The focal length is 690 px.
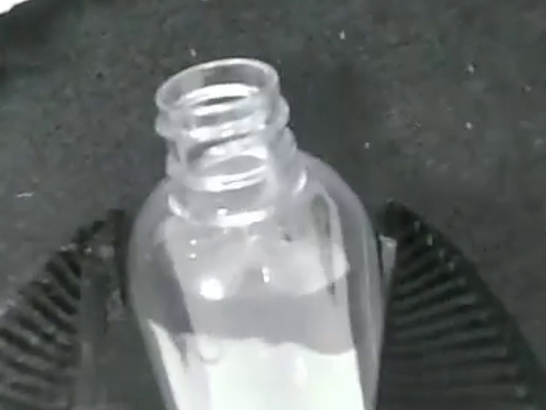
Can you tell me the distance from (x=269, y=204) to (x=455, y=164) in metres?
0.04

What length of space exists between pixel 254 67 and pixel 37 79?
0.132 ft

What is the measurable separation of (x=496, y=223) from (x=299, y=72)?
1.95 inches

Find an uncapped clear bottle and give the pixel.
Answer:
[254,301]

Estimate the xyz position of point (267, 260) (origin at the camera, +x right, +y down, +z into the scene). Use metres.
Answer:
(-0.001, 0.009, 0.117)

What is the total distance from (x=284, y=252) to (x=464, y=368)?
0.03 m

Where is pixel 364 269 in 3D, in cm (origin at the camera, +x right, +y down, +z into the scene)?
(1.6, 1.1, 12.3)

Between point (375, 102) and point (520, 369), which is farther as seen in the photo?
point (375, 102)

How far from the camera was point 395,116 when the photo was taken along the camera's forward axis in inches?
4.95

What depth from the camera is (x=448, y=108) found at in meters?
0.12

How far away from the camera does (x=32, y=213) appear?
0.14m

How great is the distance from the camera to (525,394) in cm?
9.1

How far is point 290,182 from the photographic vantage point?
0.12 m

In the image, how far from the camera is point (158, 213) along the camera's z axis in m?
0.12

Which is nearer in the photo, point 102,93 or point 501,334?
point 501,334

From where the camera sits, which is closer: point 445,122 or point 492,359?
point 492,359

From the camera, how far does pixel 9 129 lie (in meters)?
0.13

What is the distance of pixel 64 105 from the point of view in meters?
0.12
